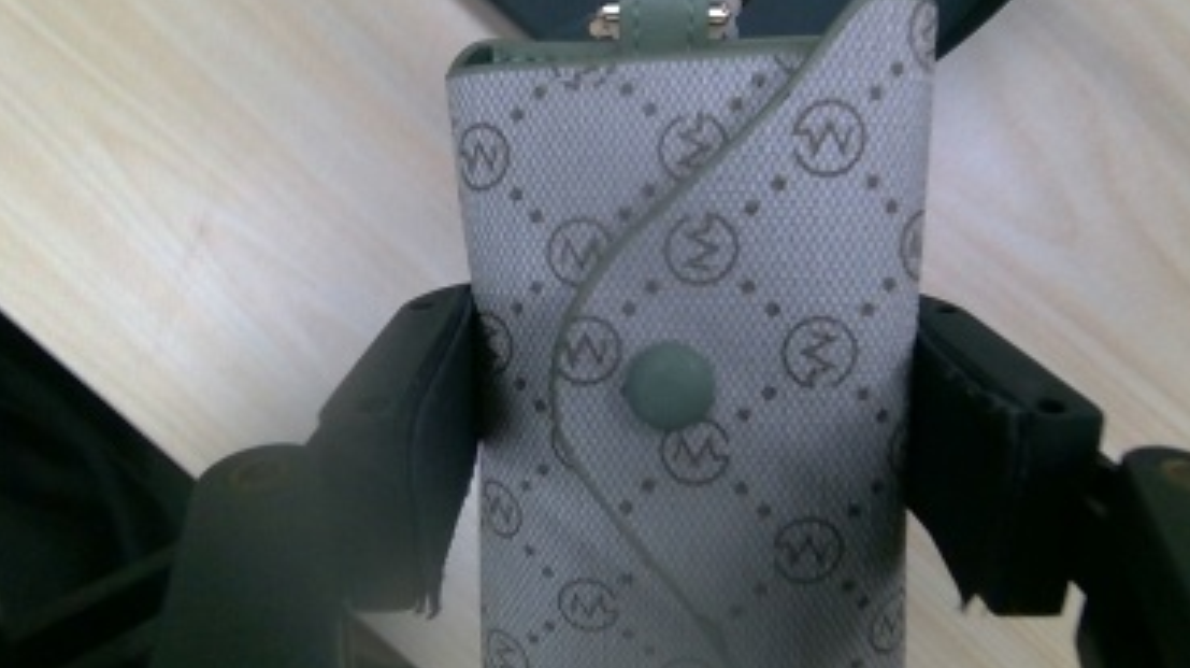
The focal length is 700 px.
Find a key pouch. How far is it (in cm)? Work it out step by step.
Position in the image: (688, 375)
Endpoints: (485, 330), (911, 330)
Size in pixels = 911 - 485 = 426 px
Real size ~ 5.0 cm
Distance from the camera = focal length * real size / size in pixels = 700 * 5.0 / 426 = 8.2 cm
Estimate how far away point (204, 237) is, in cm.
21.4
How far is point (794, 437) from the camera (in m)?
0.080
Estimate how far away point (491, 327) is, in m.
0.087
